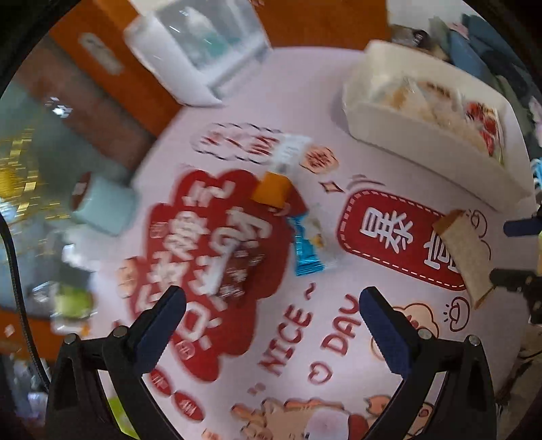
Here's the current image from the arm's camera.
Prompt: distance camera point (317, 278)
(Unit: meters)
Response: Depth: 0.23 m.

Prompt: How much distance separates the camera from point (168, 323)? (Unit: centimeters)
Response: Somewhere near 9 cm.

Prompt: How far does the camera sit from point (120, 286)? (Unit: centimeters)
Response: Maybe 32 cm.

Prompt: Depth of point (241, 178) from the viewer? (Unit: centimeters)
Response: It's 31 cm away.

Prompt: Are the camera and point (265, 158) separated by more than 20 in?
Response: nope

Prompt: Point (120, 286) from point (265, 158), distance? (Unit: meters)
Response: Close to 0.36 m.

